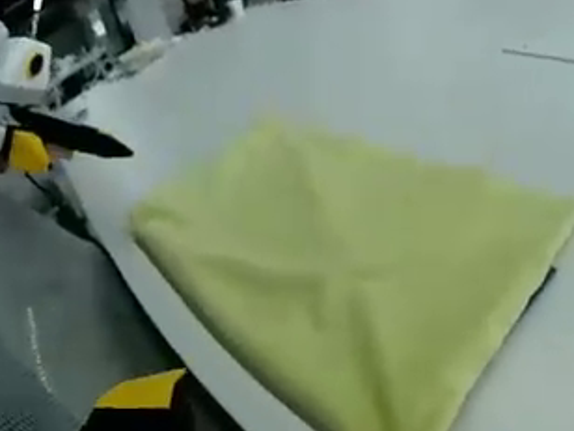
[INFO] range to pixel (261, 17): 137.2 centimeters
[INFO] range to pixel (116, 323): 31.1 centimeters
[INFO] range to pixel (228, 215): 36.0 centimeters
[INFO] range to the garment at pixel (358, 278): 24.8 centimeters
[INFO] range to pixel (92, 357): 28.4 centimeters
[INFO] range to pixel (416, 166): 32.3 centimeters
